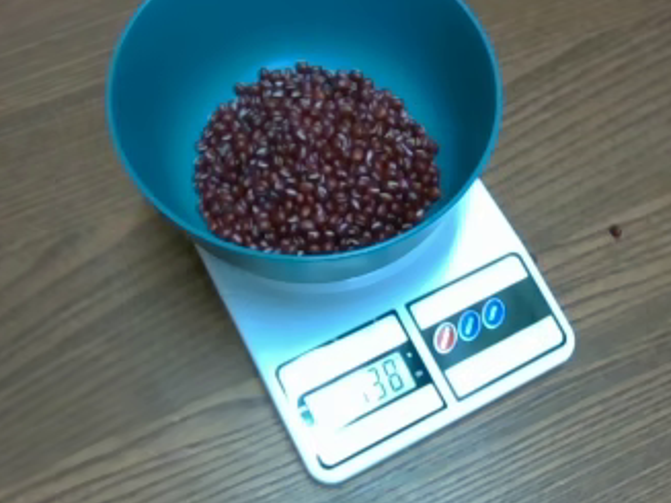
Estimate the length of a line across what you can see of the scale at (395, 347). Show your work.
True size ~ 15.1 cm
Edge pixels: (258, 373), (519, 243)
Size in the image = sqrt((519 - 258)**2 + (373 - 243)**2) = 292 px
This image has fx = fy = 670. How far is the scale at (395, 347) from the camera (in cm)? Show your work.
Depth = focal length * true size / size in the image = 670 * 15.1 / 292 = 34.6 cm
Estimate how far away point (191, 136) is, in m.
0.335
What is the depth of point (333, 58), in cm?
35.5
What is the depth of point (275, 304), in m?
0.333
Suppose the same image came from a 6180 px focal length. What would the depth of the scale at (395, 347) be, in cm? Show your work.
Depth = focal length * true size / size in the image = 6180 * 15.1 / 292 = 319.6 cm
